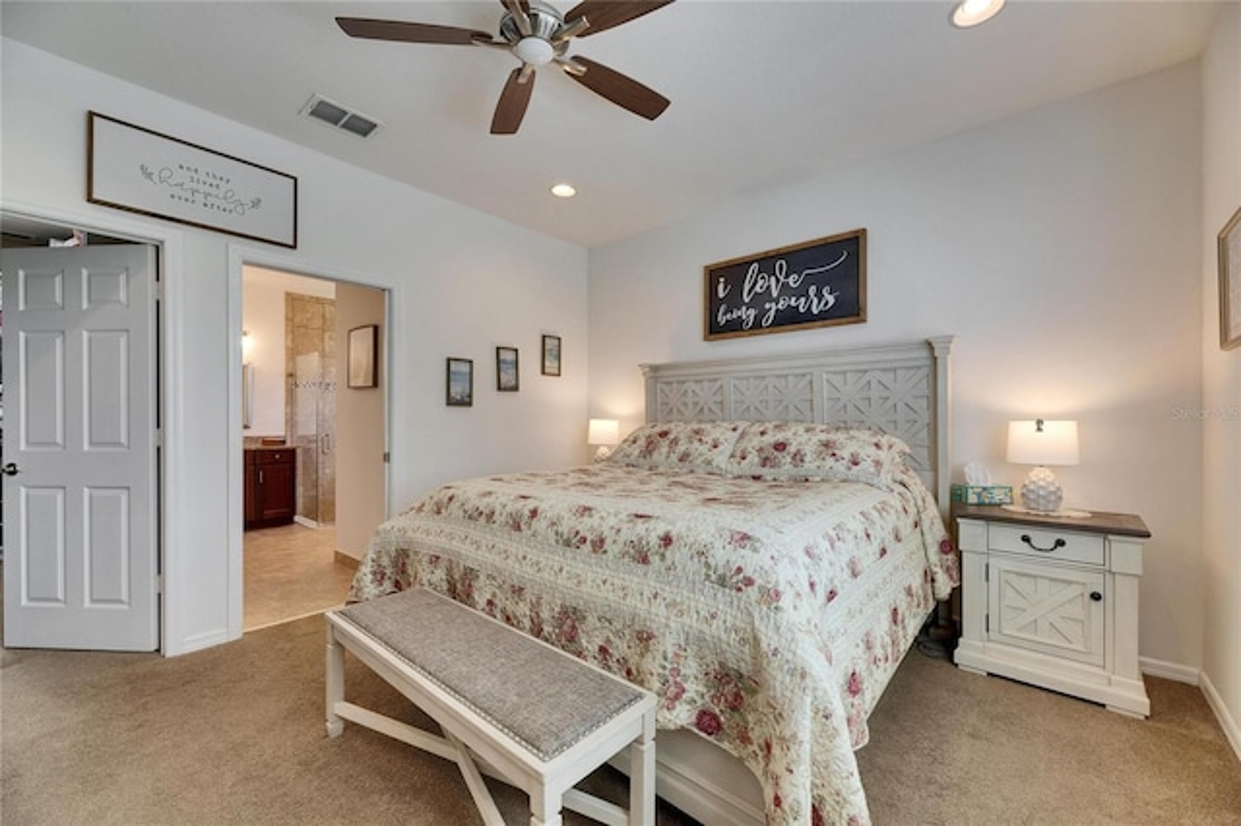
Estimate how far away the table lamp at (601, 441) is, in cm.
427.3
